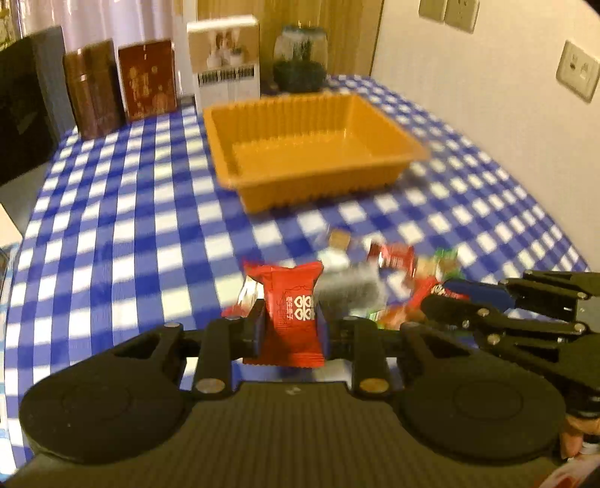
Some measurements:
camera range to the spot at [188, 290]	0.257 metres.
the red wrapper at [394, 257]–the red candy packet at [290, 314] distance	0.181 metres.
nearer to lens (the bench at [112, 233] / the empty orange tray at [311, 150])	The bench.
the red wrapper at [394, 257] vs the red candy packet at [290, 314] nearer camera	The red candy packet.
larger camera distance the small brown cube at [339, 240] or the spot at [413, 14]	The spot at [413, 14].
